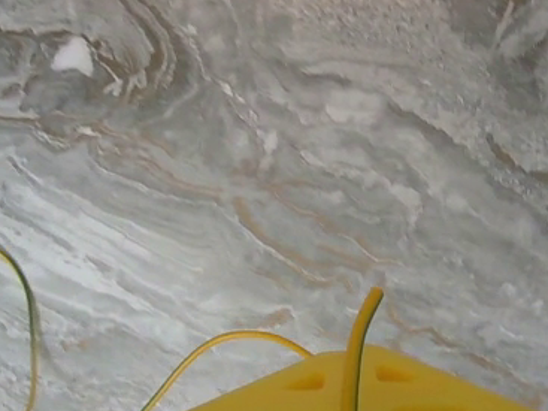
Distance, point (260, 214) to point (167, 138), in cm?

approximately 5.4 centimetres

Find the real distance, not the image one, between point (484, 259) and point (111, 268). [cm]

approximately 15.2 centimetres

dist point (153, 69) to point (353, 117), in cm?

approximately 9.3 centimetres

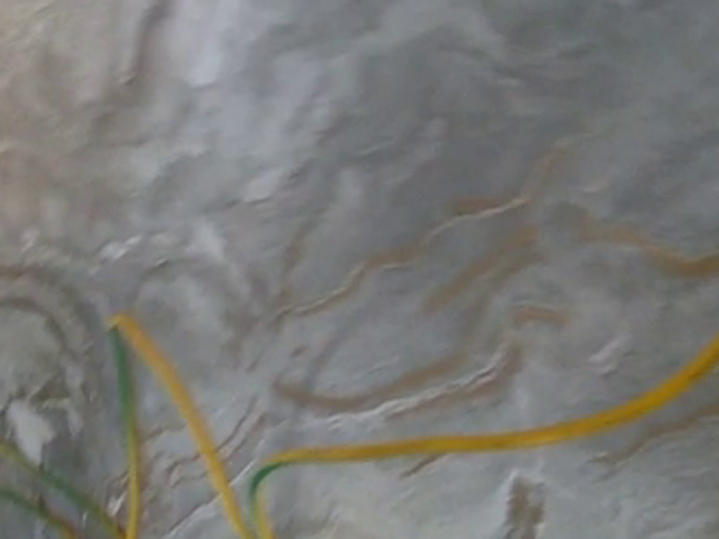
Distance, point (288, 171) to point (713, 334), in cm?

approximately 6.8 centimetres

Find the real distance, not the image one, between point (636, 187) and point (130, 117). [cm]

approximately 9.8 centimetres

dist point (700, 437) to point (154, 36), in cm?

approximately 10.6 centimetres

